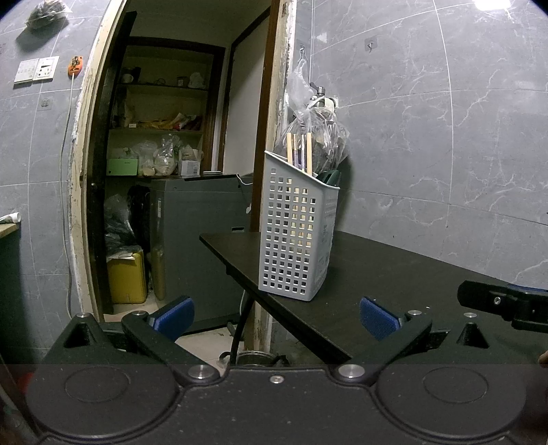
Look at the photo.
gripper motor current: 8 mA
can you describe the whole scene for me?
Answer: a gripper with two blue pads is held up in front of a dark table in a room with gray marble-look tiles. a light perforated holder stands on the table with some long thin items and plastic bags near its top. through an open doorway on the left there's a gray cabinet-like unit, cluttered shelves and a yellow container on the floor.
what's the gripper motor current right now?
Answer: the gripper motor current is 8 mA.
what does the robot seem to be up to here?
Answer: maybe reaching toward the table
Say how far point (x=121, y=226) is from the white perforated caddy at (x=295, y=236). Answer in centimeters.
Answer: Approx. 157.5 cm
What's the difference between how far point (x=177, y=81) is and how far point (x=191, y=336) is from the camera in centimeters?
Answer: Approx. 35.8 cm
